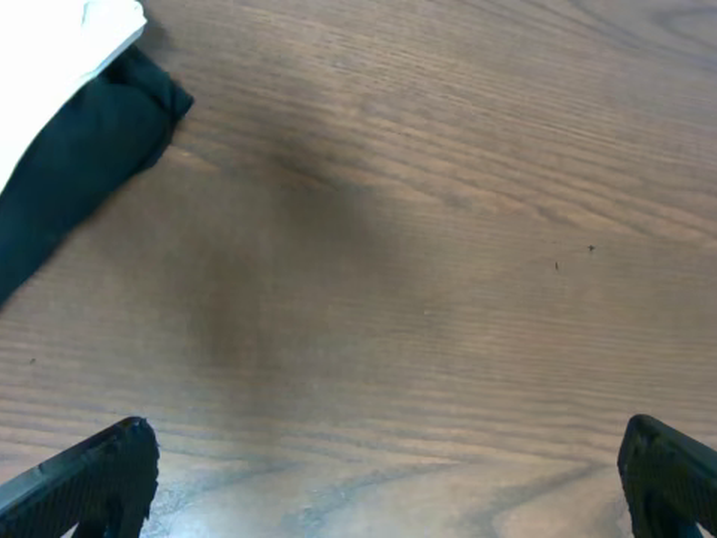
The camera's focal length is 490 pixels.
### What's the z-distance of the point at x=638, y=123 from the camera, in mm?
Around 433 mm.

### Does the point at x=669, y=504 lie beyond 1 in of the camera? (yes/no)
Yes

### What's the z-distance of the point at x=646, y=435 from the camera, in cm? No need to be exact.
8 cm.

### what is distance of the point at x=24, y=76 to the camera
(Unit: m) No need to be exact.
0.24 m.

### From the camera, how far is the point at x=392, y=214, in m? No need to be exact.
Its depth is about 0.35 m.

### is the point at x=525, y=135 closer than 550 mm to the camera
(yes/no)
Yes

